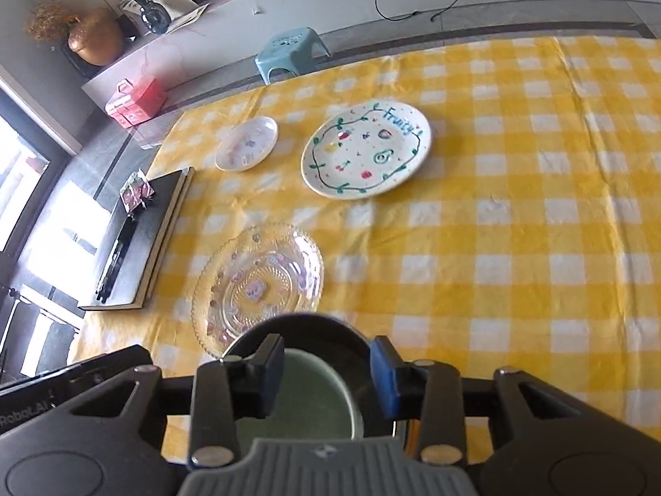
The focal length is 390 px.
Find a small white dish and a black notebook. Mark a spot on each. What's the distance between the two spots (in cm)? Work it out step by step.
Small white dish: pixel (245, 144), depth ≈ 51.2 cm
Black notebook: pixel (142, 243), depth ≈ 46.0 cm
Difference across the image ≈ 18.5 cm
Depth difference = 51.2 - 46.0 = 5.2 cm
Straight-line distance = √(difference across the image² + depth difference²) = √(18.5² + 5.2²) = 19.2 cm
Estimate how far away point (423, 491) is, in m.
0.047
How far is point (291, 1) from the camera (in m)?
1.334
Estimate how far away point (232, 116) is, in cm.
57.6
